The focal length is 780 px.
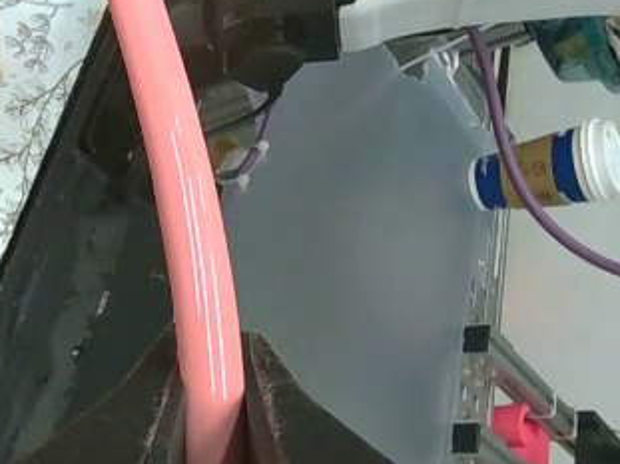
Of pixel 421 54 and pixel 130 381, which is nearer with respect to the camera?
pixel 130 381

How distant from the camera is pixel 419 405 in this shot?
2.417ft

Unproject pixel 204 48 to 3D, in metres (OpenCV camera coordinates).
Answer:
(-0.064, -0.110, 0.470)

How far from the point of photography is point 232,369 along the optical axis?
10.8 cm

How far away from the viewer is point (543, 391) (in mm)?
913

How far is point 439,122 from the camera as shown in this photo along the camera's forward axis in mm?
870

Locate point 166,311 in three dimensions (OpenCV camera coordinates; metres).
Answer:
(-0.090, 0.050, 0.484)

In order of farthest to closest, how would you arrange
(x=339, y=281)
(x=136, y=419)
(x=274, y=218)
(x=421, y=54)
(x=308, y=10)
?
(x=421, y=54)
(x=339, y=281)
(x=274, y=218)
(x=308, y=10)
(x=136, y=419)

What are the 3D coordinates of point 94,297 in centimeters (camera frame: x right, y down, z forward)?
(-12.5, 3.8, 44.2)

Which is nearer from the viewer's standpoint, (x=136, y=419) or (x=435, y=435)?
(x=136, y=419)

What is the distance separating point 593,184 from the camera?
824mm

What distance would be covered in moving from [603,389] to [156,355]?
230.2cm

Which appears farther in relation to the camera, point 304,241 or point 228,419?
point 304,241

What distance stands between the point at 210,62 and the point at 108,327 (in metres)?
0.171

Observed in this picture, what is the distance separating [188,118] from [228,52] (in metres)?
0.336

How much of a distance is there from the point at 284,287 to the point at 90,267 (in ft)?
0.612

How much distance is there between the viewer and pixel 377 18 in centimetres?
42.4

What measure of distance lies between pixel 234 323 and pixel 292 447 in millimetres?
28

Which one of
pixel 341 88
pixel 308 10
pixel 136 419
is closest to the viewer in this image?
pixel 136 419

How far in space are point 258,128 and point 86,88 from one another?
15.8 centimetres

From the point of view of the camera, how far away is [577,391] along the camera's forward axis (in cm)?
225.8

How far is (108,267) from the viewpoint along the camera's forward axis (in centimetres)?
45.4

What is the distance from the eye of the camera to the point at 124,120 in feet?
1.551
